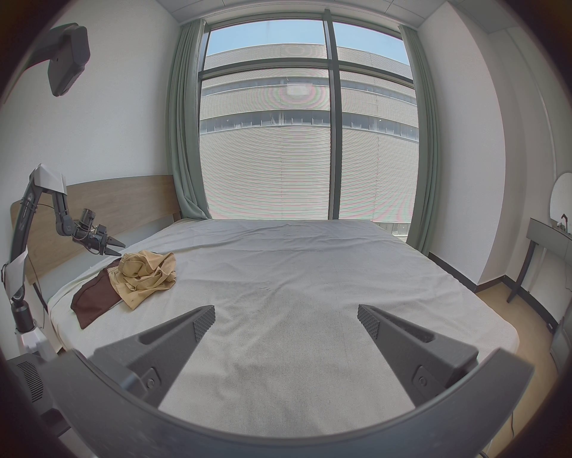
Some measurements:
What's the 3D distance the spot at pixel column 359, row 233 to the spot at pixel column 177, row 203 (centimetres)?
~174.1 centimetres

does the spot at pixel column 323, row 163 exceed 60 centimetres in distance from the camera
Yes

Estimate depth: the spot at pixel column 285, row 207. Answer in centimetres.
~155.5 centimetres

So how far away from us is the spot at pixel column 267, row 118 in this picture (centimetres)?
~130.0 centimetres

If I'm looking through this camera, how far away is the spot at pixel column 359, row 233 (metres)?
~1.067 metres

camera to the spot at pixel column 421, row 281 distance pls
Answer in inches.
~19.1 inches

